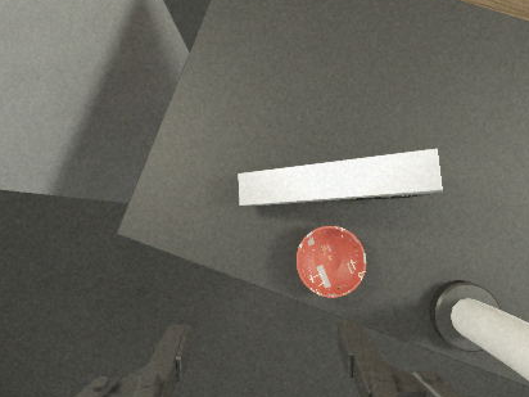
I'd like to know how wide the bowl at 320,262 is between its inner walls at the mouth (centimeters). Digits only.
9
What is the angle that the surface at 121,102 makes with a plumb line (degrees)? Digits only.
0
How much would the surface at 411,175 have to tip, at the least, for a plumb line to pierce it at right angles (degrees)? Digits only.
26
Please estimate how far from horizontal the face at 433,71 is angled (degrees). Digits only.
0
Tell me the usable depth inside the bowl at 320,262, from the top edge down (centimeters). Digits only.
3
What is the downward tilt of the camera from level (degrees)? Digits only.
86
